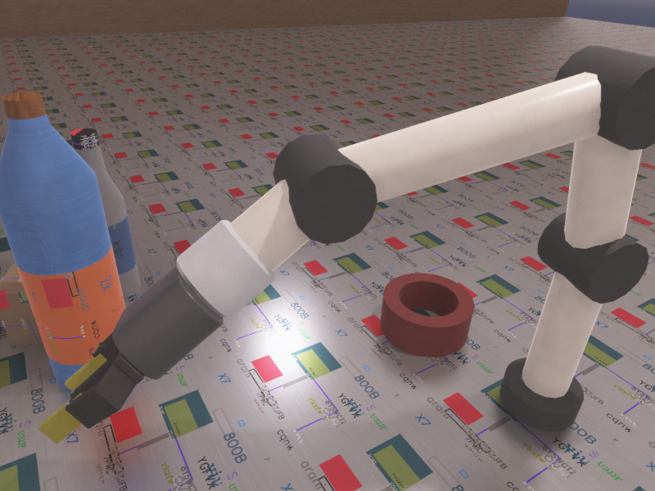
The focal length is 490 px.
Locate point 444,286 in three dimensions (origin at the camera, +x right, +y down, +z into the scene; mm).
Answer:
(158, 54, 655)

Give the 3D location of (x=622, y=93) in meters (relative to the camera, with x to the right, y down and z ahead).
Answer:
(0.198, -0.102, 0.327)

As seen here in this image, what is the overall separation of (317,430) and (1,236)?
655 mm

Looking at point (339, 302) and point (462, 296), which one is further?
point (339, 302)

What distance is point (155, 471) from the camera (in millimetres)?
460

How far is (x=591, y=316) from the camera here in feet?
1.495

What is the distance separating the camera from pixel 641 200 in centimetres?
103.8

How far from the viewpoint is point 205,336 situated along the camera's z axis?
1.088 feet

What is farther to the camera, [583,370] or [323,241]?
[583,370]

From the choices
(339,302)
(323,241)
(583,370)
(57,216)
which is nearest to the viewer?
(323,241)

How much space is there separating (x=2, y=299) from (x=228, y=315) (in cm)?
37.3

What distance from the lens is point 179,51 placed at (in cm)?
238.0

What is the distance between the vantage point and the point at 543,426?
50.8 centimetres

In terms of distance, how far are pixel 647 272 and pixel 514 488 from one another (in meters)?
0.514

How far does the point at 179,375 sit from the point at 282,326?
14.5cm

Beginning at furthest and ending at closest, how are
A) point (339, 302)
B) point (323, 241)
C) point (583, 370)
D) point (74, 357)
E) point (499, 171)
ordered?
point (499, 171), point (339, 302), point (583, 370), point (74, 357), point (323, 241)

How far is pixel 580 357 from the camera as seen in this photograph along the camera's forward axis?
1.603 feet

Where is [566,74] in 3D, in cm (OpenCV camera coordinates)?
(18.1, -13.0, 37.1)

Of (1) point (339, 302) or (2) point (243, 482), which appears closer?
(2) point (243, 482)

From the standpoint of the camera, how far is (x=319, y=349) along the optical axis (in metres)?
0.611

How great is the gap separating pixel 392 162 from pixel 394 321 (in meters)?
0.306

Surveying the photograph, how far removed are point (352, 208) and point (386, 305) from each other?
29.7cm

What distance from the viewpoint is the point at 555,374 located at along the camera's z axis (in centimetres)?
49.3
